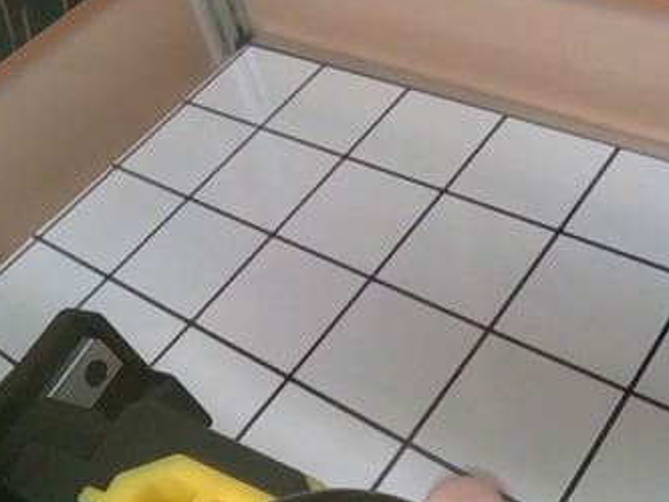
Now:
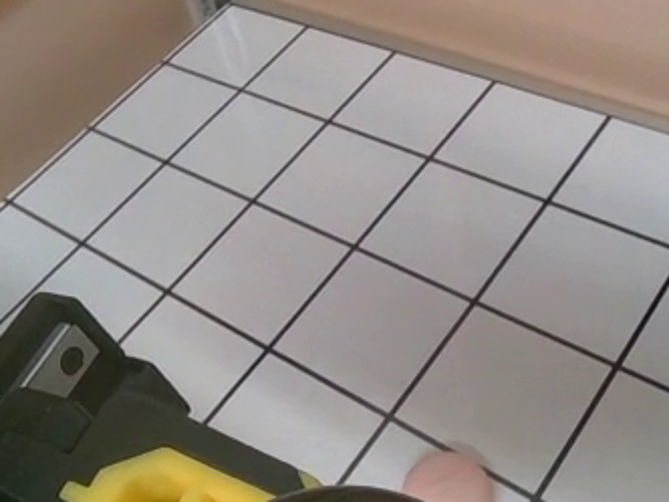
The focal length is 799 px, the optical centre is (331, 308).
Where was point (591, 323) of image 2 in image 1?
[603, 349]
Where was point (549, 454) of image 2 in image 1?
[563, 478]
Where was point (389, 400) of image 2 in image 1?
[407, 426]
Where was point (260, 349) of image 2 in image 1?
[281, 378]
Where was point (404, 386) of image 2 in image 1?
[420, 412]
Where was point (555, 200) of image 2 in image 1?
[566, 230]
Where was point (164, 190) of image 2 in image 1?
[187, 225]
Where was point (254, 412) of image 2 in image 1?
[277, 438]
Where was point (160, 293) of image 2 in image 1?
[184, 324]
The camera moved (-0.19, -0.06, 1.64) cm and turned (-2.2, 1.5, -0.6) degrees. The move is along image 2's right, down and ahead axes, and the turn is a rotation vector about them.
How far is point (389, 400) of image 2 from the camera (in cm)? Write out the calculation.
Same point in image 1: (407, 426)
Lens distortion: small
With the camera's turn undone = (407, 426) rotated by (2.2, -1.5, 0.6) degrees = (385, 395)
Parallax in y = 395 - 400 = -5 px, too small to triangulate
Depth by eye ≈ 49.8 cm
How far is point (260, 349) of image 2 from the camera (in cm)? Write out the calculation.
Same point in image 1: (281, 378)
Lens distortion: small
With the camera's turn undone = (281, 378) rotated by (2.2, -1.5, 0.6) degrees = (260, 347)
Parallax in y = 347 - 349 = -2 px, too small to triangulate
Depth by eye ≈ 54.0 cm
